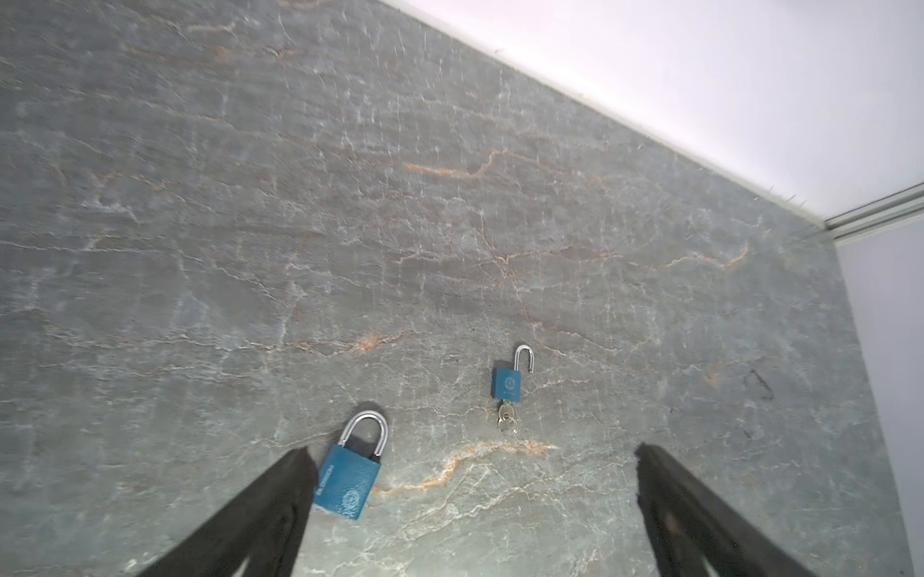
If the image were mirrored left-to-right, which side would the larger blue padlock at column 348, row 480 be on relative to the small blue padlock at column 508, row 383, left or right? Answer: right
Suppose this photo were printed on window glass so it reads correctly from indoors. Seen from indoors, is the key at column 506, row 417 to the right or left of the larger blue padlock at column 348, row 480? Answer: right
